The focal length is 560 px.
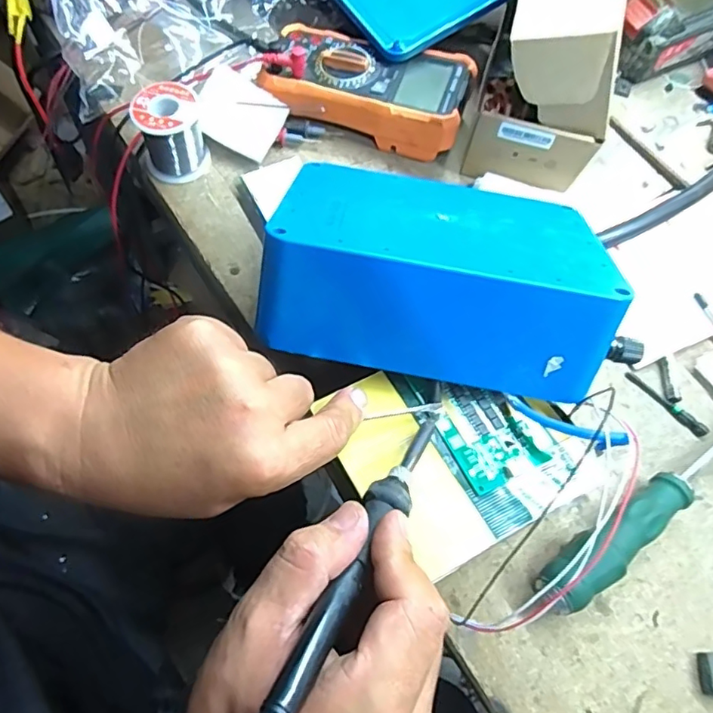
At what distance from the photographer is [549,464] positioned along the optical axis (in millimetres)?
321

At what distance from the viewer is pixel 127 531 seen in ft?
1.667

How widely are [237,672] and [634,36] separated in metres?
0.591

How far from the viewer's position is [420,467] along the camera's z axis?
308 millimetres

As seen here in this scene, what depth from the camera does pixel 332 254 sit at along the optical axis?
0.962ft

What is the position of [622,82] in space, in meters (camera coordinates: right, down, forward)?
(0.250, -0.258, 0.559)

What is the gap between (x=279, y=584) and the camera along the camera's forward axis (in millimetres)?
221

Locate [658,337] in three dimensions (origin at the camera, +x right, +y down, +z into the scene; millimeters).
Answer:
(223, -13, 433)

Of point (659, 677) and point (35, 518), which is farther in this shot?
point (35, 518)

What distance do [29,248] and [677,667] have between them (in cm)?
126.4

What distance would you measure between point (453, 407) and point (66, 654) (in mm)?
290

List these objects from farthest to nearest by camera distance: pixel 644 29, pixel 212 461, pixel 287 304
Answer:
pixel 644 29
pixel 287 304
pixel 212 461

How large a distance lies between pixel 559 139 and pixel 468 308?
0.211 metres

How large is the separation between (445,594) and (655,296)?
0.914 feet

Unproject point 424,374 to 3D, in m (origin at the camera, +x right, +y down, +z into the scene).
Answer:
(0.038, 0.011, 0.325)

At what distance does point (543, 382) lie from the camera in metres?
0.321

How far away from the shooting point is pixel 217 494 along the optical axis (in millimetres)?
238

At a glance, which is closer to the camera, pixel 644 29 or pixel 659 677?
pixel 659 677

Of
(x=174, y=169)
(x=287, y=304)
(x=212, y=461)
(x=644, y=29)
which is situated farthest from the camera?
(x=644, y=29)

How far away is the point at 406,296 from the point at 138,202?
3.120 ft

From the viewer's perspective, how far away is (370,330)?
31.6 centimetres

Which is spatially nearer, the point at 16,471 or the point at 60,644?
the point at 16,471

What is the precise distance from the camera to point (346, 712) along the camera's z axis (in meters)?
0.186
